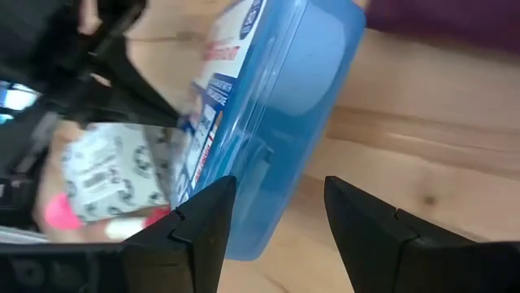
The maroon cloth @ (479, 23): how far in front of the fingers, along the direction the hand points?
Along the tool axis, the maroon cloth sits beyond the tool tip by 42 millimeters.
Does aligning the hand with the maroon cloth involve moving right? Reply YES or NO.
YES
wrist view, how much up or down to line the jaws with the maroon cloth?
In the wrist view, the vertical jog that puts the tool tip in line with the maroon cloth is 67 millimeters up.
